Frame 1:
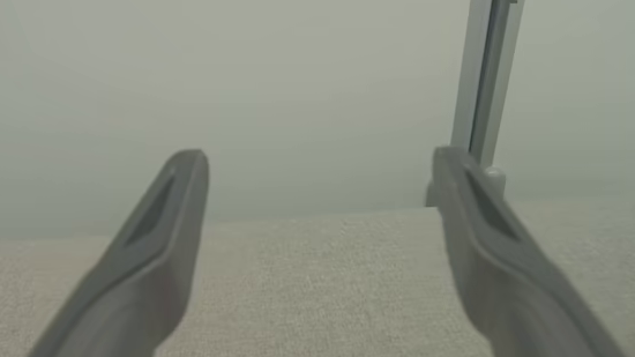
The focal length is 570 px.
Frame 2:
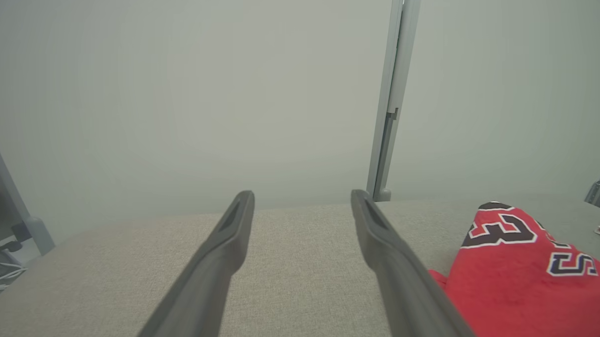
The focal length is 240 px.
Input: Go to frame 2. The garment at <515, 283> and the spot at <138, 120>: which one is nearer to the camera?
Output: the garment at <515, 283>
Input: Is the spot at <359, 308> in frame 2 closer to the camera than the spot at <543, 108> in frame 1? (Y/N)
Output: Y
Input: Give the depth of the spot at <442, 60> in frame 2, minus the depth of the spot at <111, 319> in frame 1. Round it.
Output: 23 inches
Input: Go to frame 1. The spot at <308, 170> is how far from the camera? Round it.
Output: 28 inches
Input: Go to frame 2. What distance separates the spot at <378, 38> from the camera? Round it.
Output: 24 inches
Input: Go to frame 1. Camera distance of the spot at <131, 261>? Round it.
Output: 3 inches
